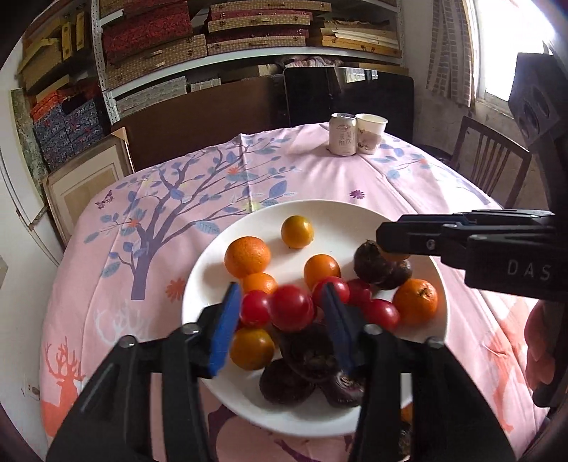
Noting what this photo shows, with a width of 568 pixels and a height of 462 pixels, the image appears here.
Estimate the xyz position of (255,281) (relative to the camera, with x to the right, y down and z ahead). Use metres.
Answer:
(-0.023, 0.042, 0.191)

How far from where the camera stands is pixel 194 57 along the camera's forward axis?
748 millimetres

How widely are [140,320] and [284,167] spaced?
0.368 meters

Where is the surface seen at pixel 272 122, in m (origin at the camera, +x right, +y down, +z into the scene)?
(-0.049, -0.611, 1.084)

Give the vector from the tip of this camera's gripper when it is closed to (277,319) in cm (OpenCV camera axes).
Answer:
(-0.2, 2.1, 0.4)

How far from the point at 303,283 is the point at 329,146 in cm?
37.0

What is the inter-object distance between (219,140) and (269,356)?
112.8 centimetres

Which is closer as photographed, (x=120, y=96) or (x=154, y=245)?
(x=154, y=245)

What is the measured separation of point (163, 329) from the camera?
19.7 cm

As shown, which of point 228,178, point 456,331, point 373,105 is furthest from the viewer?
point 373,105

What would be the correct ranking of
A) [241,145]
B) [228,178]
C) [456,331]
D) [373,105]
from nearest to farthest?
1. [456,331]
2. [228,178]
3. [241,145]
4. [373,105]

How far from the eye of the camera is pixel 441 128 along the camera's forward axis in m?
1.059

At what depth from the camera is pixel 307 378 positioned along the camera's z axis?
126 millimetres

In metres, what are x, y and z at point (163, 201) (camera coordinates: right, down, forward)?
(-0.226, -0.062, 0.376)

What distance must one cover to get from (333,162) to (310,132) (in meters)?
0.189

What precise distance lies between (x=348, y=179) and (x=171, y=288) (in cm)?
34.0

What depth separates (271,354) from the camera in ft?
0.497

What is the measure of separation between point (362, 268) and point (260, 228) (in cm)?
13.3

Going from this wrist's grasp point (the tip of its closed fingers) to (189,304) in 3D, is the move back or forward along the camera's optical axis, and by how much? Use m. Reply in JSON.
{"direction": "forward", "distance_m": 0.053}

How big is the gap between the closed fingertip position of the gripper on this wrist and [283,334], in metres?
0.038

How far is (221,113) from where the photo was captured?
976 millimetres

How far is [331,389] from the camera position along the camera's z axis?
4.98 inches

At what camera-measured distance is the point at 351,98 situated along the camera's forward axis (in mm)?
1047

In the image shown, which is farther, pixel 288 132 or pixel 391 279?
pixel 288 132

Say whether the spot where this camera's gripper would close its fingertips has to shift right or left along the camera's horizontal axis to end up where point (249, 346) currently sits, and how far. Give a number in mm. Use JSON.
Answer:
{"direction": "left", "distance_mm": 23}

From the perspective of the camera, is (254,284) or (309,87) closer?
(254,284)

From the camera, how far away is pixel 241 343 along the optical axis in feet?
0.489
